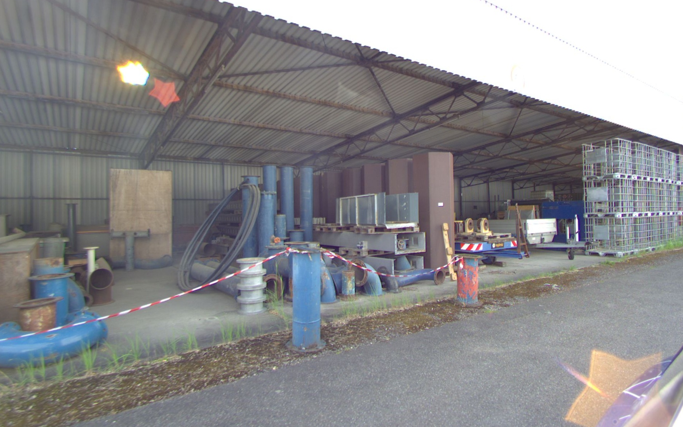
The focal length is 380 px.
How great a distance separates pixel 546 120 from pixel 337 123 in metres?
9.56

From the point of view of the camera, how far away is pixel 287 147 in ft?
58.2

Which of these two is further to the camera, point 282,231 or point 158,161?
point 158,161

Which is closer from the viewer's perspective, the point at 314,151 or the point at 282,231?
the point at 282,231

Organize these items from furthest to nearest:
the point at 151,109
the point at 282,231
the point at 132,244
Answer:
the point at 151,109 → the point at 132,244 → the point at 282,231

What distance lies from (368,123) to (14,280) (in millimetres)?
12801

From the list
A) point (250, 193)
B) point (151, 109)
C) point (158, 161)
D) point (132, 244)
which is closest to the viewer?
point (250, 193)

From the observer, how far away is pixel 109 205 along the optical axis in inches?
409

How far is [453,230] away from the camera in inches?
336

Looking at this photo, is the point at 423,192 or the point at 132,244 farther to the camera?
the point at 132,244

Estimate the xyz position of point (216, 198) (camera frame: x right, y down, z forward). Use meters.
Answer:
(-6.17, -0.72, 18.50)

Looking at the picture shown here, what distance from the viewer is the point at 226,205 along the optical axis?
8.60m

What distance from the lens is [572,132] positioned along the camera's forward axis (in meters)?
19.8

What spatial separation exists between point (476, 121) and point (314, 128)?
22.9ft

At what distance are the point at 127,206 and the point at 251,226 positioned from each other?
505cm

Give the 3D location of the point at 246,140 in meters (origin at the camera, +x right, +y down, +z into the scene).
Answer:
(-4.09, -3.02, 16.22)

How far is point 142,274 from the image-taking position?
922cm

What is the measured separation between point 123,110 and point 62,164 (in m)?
6.10

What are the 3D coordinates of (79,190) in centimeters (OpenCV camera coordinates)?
(-1080, -92, 1531)

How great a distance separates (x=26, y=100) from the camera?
10.3 meters

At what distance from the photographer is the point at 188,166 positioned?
17.9 meters

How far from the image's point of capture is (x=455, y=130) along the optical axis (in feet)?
56.8

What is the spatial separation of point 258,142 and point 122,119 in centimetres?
551
